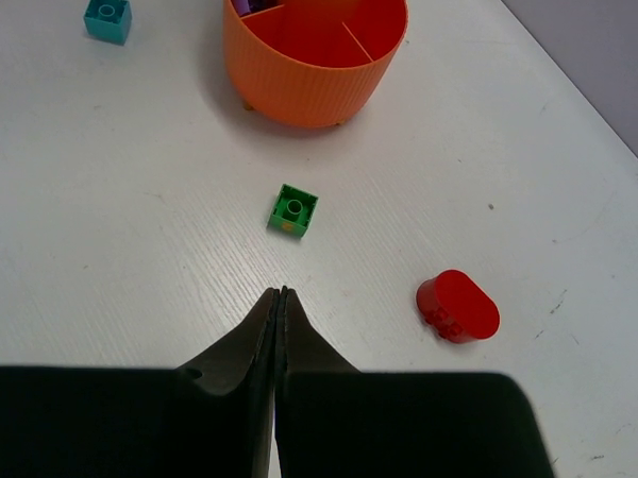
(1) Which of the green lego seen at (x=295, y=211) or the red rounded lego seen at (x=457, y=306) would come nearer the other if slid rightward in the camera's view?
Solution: the green lego
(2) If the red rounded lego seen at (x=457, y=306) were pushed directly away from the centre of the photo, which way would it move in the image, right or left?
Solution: right
